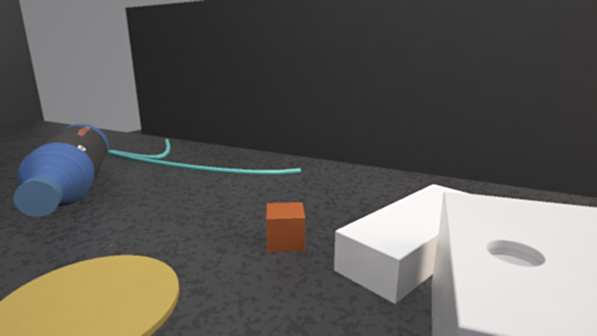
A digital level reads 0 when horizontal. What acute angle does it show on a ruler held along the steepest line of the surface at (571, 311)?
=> ~0 degrees
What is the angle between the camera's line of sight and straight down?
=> ~73 degrees
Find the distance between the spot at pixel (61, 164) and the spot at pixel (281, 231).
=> ~210 mm
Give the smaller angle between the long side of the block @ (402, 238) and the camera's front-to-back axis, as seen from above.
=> ~47 degrees
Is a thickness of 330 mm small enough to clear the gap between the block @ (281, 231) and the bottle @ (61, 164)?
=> no
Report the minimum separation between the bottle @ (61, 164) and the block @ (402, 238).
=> ~225 mm
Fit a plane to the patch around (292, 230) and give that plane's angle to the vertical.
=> ~0 degrees
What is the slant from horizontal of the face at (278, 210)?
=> ~0 degrees
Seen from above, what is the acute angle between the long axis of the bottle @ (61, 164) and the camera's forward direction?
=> ~20 degrees
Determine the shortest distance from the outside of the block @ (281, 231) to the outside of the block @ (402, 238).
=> ~31 mm
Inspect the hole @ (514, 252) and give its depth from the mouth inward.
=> ~7 mm
